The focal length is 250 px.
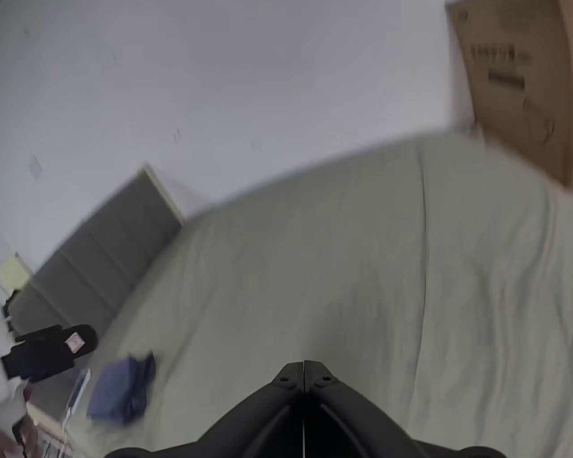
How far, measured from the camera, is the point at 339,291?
43.9 cm

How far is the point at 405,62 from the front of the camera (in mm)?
770

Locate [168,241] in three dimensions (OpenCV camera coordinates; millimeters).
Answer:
(-601, 49, 1211)

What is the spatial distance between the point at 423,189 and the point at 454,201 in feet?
0.334

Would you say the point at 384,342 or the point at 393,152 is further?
the point at 393,152

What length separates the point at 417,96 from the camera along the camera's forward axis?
0.833m

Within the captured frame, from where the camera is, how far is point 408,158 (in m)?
0.752

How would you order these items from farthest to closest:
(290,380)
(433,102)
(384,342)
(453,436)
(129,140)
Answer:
(129,140)
(433,102)
(384,342)
(453,436)
(290,380)

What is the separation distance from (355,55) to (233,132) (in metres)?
0.600

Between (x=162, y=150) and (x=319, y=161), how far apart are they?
785 millimetres

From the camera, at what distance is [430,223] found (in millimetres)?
471

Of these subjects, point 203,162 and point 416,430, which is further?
point 203,162

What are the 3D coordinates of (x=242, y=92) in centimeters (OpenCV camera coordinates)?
(-18.5, -56.8, 95.9)

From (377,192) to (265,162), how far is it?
2.016 feet

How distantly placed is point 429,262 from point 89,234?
1.135 metres

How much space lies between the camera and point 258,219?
0.867m

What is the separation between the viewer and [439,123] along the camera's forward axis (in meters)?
0.866

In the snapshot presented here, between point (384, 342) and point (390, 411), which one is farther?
point (384, 342)

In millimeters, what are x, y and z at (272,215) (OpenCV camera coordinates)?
(-47, -45, 837)

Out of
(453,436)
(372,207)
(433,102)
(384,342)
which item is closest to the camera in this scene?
(453,436)

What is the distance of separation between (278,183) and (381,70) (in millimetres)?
627

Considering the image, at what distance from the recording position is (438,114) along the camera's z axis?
848 mm

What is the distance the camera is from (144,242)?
1079mm
